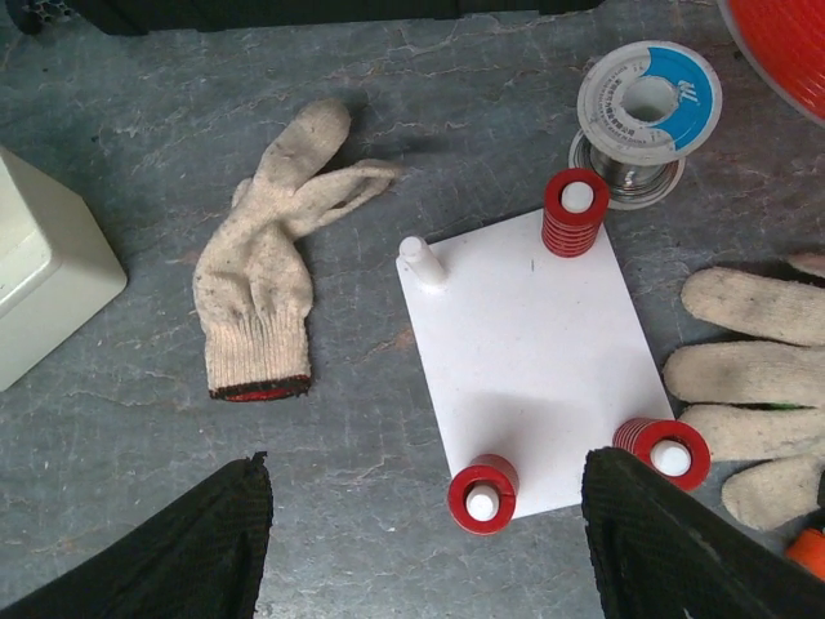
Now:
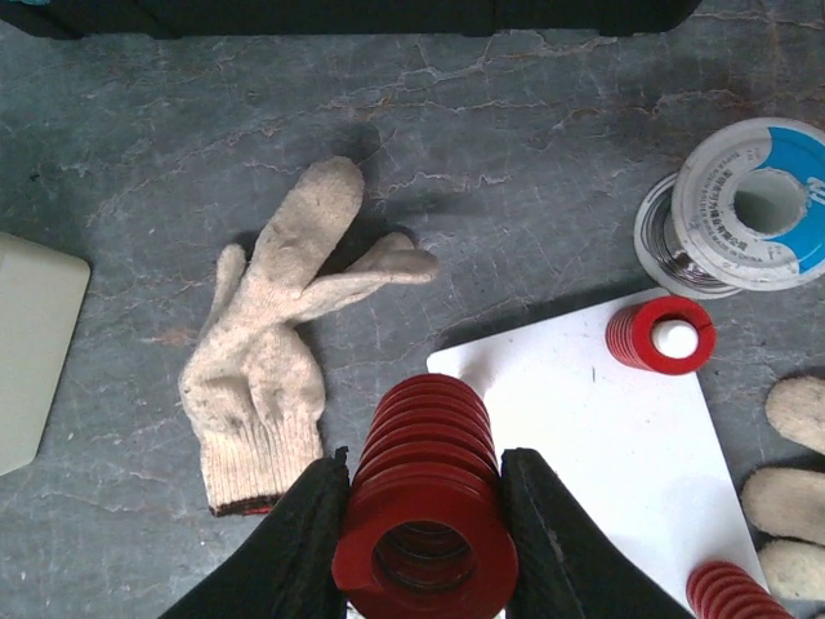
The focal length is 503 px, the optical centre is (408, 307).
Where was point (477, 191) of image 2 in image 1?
[443, 134]
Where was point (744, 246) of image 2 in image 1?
[632, 133]
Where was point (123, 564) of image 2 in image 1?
[131, 451]
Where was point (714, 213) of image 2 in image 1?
[609, 110]
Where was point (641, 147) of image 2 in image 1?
[574, 96]
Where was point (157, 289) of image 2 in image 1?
[183, 220]
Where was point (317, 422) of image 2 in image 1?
[305, 319]
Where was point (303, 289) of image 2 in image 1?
[296, 189]
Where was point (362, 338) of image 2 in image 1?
[346, 252]
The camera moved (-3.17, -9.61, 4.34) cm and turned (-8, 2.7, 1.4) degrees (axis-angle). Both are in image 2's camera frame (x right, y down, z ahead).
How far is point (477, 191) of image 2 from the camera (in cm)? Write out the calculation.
In image 1: (443, 134)
Lens distortion: small
Without the rotation = (443, 134) rotated by (8, -2.7, -1.4) degrees = (415, 51)
Disparity in y = 51 - 191 = -140 px
Pixels from centre = 51 - 307 = -256 px
Depth = (focal length * move down - pixels from centre * move ahead) / disparity = (503 * (-9.61) - (-256) * 4.34) / (-140) = (-4833.83 - (-1111.04)) / (-140) = -3722.79 / (-140) = 26.6 cm
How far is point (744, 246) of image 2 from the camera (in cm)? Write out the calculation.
In image 1: (632, 133)
Lens distortion: small
Without the rotation = (632, 133) rotated by (8, -2.7, -1.4) degrees = (611, 49)
Disparity in y = 49 - 246 = -197 px
Pixels from centre = 49 - 307 = -258 px
Depth = (focal length * move down - pixels from centre * move ahead) / disparity = (503 * (-9.61) - (-258) * 4.34) / (-197) = (-4833.83 - (-1119.72)) / (-197) = -3714.11 / (-197) = 18.9 cm
